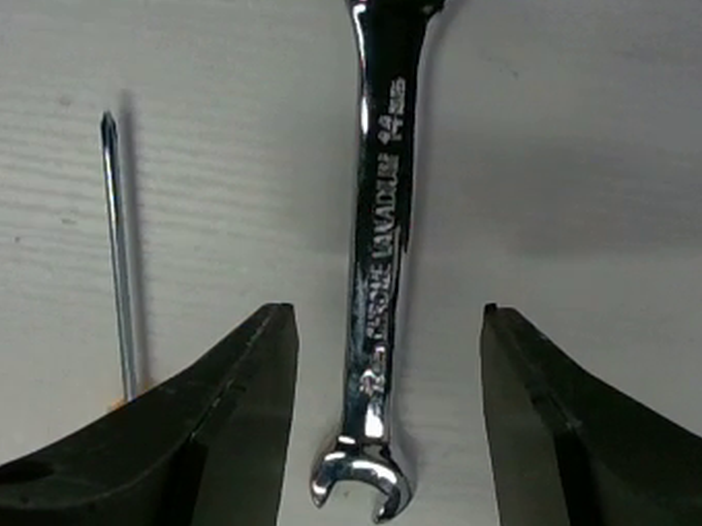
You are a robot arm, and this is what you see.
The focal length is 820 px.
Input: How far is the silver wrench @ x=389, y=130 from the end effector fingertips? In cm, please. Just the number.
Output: 3.5
